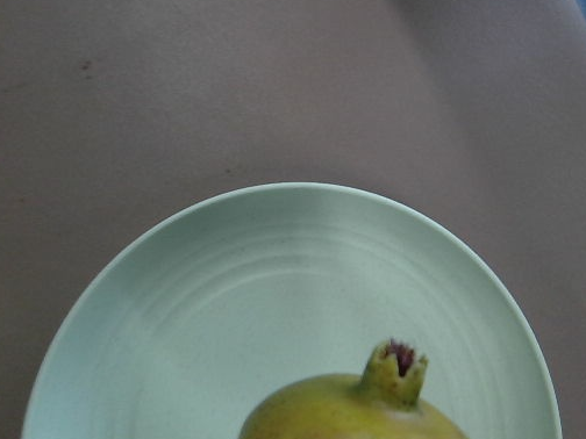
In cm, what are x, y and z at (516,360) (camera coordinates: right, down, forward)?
(10.3, 6.5, 24.9)

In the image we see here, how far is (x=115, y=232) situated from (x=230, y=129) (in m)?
0.078

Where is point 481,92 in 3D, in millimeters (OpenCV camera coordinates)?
(104, -70, 291)

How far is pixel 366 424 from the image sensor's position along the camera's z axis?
0.151 meters

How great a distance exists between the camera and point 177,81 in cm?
28.1

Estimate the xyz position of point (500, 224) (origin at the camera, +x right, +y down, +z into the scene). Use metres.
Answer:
(0.109, 0.003, 0.281)

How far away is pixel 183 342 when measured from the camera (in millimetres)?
255

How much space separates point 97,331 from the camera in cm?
24.0

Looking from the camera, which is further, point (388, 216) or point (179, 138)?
point (179, 138)

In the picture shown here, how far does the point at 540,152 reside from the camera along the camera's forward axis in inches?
11.34

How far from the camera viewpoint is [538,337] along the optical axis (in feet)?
0.899

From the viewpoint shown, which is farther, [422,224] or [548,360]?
[548,360]

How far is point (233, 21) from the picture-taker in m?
0.287

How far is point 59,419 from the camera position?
0.233m

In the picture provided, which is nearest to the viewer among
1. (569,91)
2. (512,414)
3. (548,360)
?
(512,414)

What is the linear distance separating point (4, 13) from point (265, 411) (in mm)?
247

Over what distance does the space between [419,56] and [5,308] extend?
0.247 m

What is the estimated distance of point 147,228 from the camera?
269 millimetres

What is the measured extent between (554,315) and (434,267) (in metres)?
0.073

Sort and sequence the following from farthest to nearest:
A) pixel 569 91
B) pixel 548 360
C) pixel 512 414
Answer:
pixel 569 91, pixel 548 360, pixel 512 414

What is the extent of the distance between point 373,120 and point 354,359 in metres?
0.123

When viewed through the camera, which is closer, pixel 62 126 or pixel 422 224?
pixel 422 224

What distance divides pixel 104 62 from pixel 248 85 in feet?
0.249
